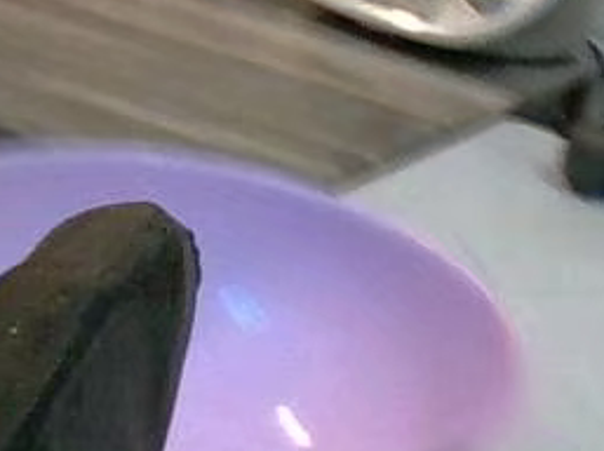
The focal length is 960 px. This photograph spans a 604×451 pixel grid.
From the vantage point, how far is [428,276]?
9.82 inches

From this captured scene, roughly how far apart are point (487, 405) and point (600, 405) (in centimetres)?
14.5

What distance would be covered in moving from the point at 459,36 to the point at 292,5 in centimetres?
17.3

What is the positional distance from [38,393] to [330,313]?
196 millimetres

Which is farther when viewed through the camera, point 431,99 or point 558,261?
point 431,99

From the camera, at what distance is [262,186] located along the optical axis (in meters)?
0.27

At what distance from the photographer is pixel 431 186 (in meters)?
0.51

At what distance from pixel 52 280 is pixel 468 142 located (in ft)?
1.79

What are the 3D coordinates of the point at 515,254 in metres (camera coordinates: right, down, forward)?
(0.102, 0.014, 0.446)

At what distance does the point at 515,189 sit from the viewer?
0.54 meters

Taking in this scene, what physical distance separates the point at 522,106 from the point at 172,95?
0.34m

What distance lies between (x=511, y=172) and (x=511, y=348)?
1.226 feet

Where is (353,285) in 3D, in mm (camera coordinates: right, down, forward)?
(15, 16, 260)

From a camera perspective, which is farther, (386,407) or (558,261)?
(558,261)

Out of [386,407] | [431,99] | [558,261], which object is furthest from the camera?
[431,99]

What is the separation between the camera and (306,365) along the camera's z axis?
26.0 cm

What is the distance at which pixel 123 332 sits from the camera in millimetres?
80

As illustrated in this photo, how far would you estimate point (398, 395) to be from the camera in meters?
0.24

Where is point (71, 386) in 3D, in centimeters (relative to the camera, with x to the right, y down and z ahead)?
(-1.6, 1.1, 7.0)

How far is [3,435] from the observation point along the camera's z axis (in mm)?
65

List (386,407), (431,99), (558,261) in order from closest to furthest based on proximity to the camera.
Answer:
(386,407), (558,261), (431,99)

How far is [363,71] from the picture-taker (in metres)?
0.69
